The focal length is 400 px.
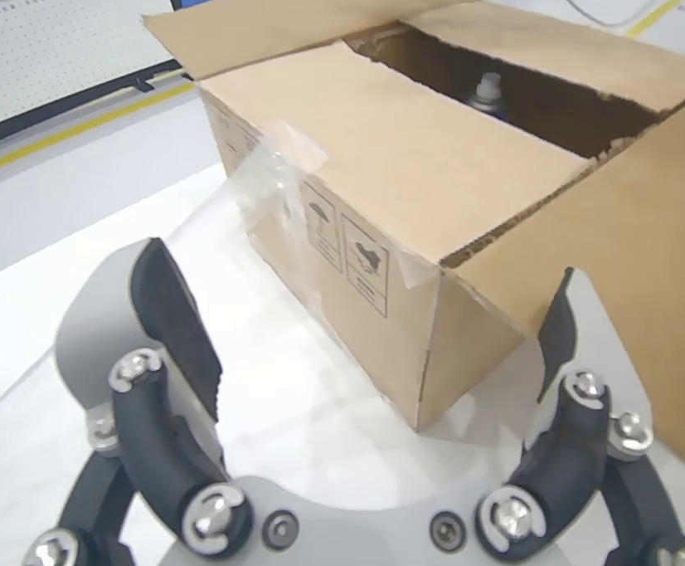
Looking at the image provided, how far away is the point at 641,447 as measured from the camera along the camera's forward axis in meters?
0.077

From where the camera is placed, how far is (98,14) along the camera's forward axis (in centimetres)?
179.5

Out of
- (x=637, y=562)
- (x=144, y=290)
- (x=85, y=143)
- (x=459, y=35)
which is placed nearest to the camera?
(x=637, y=562)

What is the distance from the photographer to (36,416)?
295 millimetres

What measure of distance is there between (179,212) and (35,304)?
154 millimetres

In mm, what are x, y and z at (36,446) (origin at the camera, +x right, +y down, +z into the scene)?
(-211, 113, 282)

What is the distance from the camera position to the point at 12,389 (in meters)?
0.305

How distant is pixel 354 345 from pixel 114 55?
7.793 ft

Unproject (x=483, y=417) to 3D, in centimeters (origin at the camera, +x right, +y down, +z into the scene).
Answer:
(9.5, 9.1, 26.8)

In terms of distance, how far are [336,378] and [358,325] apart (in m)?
0.065

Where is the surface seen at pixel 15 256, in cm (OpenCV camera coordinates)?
(-113.4, -8.9, 137.8)

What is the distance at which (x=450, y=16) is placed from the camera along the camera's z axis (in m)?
0.330

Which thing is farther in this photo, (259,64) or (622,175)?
(259,64)

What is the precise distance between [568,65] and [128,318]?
0.304 metres

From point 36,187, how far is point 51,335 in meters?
1.719

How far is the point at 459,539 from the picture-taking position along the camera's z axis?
0.198 ft

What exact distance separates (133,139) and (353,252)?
2.024 metres

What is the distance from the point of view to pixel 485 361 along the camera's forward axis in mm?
264

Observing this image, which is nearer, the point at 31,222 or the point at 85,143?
the point at 31,222

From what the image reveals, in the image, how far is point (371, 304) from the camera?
21.7 centimetres

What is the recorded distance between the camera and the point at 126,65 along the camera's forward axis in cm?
201.4

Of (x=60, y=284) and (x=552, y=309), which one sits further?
(x=60, y=284)

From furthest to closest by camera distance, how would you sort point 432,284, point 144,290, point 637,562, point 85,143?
point 85,143 > point 432,284 > point 144,290 > point 637,562
